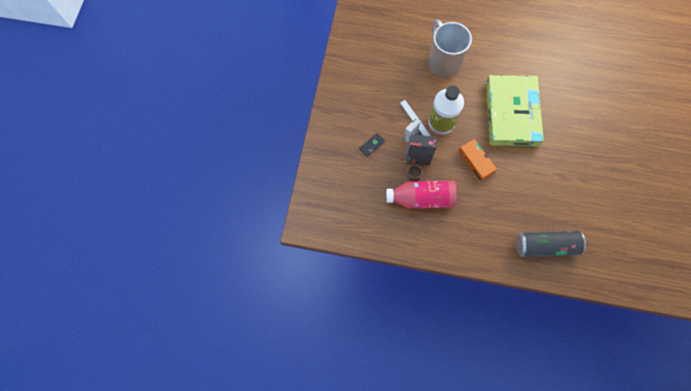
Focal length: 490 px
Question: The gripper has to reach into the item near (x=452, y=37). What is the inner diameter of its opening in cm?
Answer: 8.2 centimetres

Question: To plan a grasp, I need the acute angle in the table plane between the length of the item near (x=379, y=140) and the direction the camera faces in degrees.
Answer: 53 deg

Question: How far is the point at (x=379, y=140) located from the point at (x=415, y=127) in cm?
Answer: 9.6 centimetres

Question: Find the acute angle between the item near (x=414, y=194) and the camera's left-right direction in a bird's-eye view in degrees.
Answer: 1 deg

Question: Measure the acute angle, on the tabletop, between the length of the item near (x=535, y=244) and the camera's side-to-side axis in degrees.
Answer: 2 deg

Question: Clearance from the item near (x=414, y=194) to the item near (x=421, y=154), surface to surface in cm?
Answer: 5.1 centimetres

